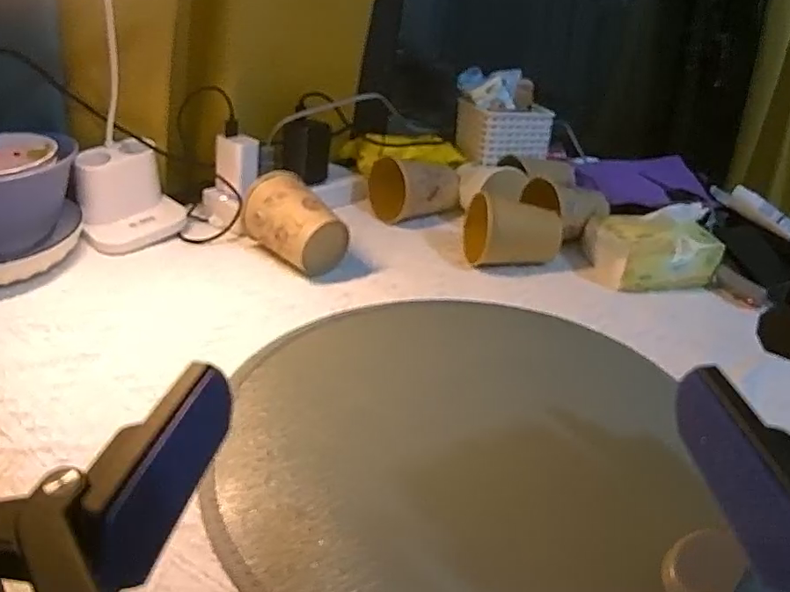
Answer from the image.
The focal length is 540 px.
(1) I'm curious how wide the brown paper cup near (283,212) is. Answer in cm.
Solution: About 6.1cm across.
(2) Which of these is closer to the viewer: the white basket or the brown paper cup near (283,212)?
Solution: The brown paper cup, it seems.
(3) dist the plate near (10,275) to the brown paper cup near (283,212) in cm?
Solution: About 24.6cm apart.
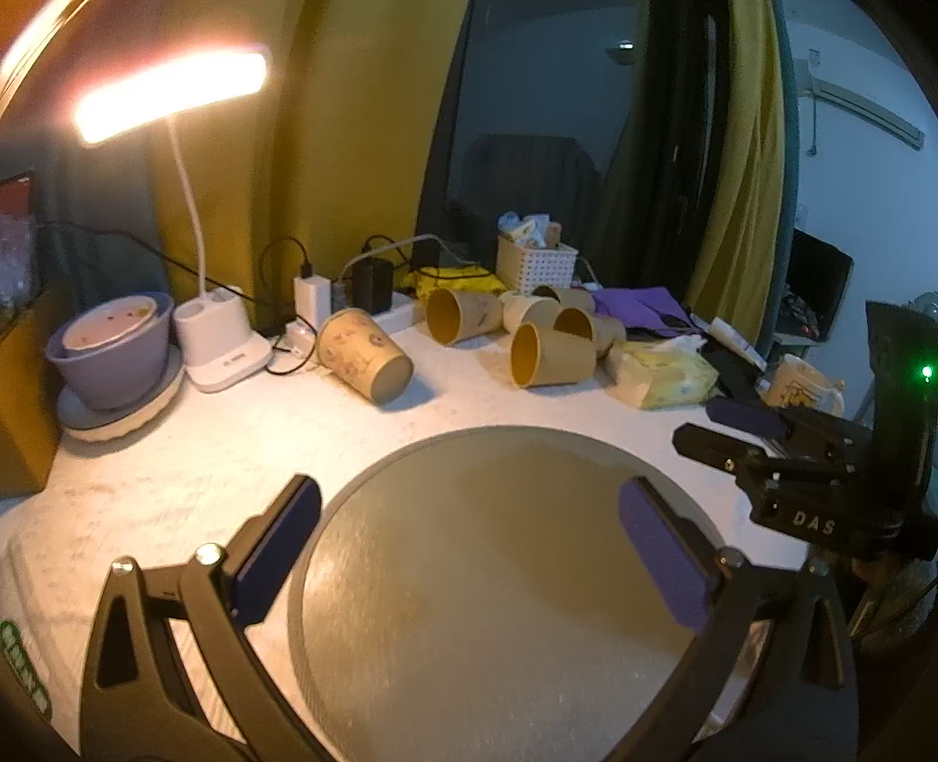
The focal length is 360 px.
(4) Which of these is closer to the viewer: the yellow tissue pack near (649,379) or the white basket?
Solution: The yellow tissue pack, it seems.
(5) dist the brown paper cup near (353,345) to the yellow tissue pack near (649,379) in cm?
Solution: About 30.8cm apart.
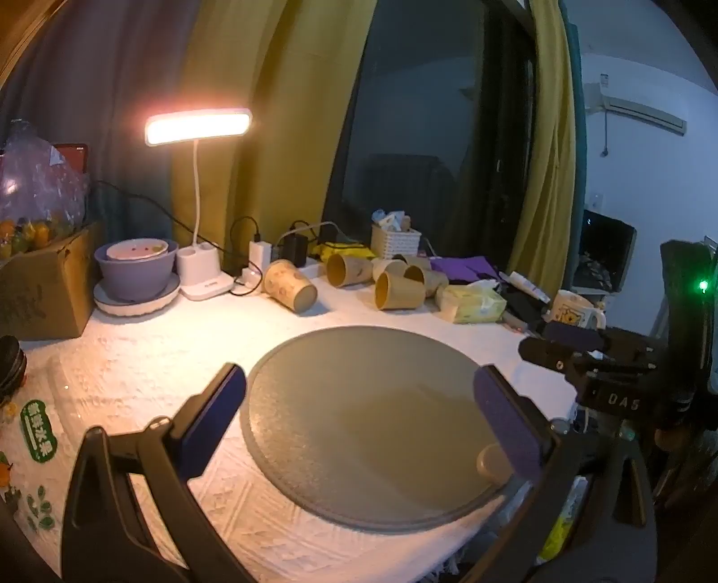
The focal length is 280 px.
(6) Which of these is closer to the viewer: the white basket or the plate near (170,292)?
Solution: The plate, it seems.
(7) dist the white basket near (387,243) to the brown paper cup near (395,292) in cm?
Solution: About 19.6cm apart.
